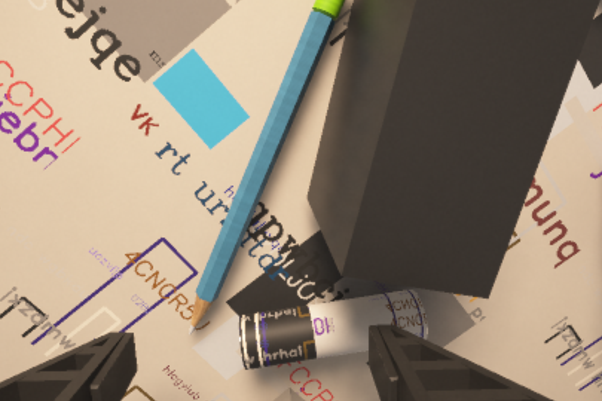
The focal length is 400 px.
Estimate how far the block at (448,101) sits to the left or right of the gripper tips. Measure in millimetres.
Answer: 41 right
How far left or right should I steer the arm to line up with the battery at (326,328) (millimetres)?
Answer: 23 right
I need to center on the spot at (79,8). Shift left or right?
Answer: left
